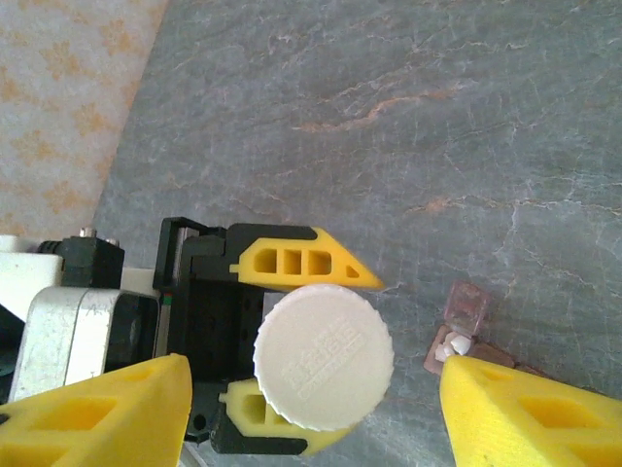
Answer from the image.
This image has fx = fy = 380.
1. Estimate the camera's range to point x=394, y=38. Use m. Return JSON.
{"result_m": 0.366}
2. What's the camera's distance to point x=269, y=133, in m? Return JSON.
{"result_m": 0.441}
3. I want to know how far point x=586, y=394 is from the camera. Use m. Return JSON.
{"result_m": 0.070}
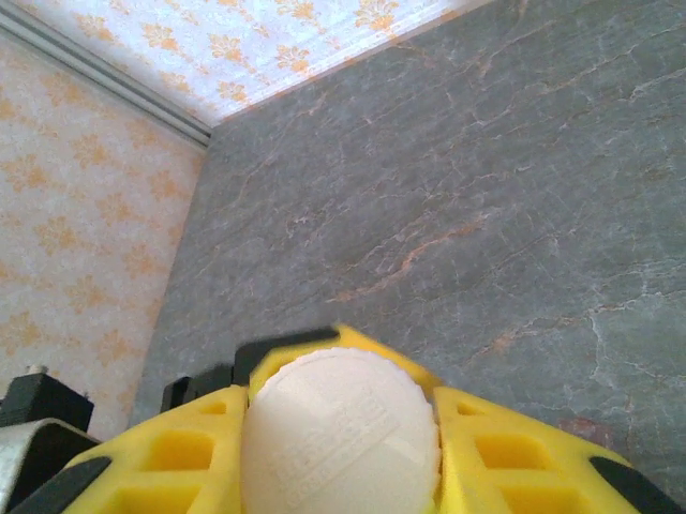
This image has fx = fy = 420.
4. Estimate the camera's range to point x=329, y=163. Use m. Return JSON.
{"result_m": 0.507}
5. What's the camera's distance to point x=524, y=30, in m? Return JSON.
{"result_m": 0.386}
6. I want to know how far point x=621, y=189 is from the camera. Use m. Return JSON.
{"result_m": 0.290}
